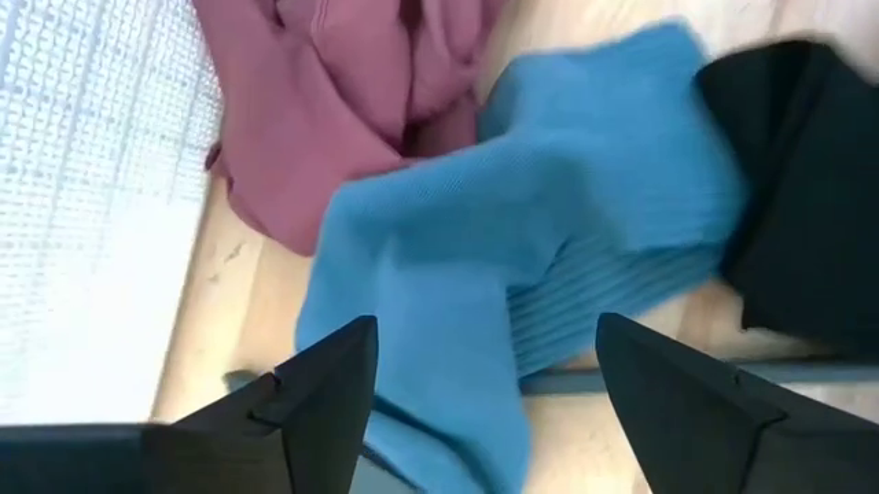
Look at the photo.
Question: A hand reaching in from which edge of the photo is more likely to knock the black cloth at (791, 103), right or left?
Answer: right

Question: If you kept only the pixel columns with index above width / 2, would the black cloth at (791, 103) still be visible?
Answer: yes

